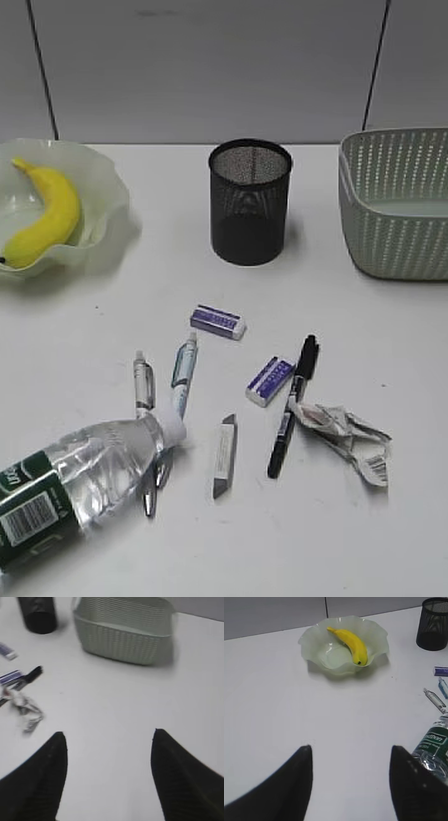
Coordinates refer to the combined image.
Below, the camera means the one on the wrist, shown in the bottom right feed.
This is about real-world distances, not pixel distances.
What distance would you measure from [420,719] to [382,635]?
0.232 m

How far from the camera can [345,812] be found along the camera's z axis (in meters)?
0.337

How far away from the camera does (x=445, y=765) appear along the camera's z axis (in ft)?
1.033

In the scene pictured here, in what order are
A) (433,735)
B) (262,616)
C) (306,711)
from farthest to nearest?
(262,616)
(306,711)
(433,735)

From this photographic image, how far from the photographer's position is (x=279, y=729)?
444 millimetres

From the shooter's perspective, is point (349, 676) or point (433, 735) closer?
point (433, 735)

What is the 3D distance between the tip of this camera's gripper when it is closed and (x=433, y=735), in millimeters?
265

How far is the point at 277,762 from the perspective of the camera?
39.9 cm

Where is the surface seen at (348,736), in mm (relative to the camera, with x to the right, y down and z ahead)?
(24, 51, 420)

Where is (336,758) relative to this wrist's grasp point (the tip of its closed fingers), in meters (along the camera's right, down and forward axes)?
(-0.007, 0.054, 0.273)

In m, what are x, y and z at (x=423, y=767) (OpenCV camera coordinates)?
(0.036, 0.024, 0.094)

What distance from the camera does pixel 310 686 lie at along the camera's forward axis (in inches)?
20.23

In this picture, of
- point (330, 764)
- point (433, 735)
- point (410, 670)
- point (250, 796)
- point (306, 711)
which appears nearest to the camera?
point (250, 796)

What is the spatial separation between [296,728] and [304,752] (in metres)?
0.340

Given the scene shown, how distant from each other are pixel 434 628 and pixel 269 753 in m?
0.448

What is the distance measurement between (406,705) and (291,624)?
420 millimetres

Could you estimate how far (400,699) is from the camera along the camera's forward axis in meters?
0.469

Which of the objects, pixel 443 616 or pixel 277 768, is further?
pixel 443 616

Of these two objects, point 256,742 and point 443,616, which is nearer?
point 256,742

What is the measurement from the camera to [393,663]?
21.51 inches

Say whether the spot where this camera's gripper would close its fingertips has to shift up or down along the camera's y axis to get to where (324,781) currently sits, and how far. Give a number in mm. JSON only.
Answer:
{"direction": "down", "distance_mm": 84}

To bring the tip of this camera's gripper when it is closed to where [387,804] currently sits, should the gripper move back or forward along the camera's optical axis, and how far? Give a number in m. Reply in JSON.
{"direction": "forward", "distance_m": 0.219}

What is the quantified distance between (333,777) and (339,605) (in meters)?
0.501

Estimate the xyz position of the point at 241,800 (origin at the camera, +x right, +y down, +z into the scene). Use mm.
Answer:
(-29, 28, 73)

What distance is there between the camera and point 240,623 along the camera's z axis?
2.098 ft

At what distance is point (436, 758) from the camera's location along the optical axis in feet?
1.037

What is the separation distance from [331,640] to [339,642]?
22 millimetres
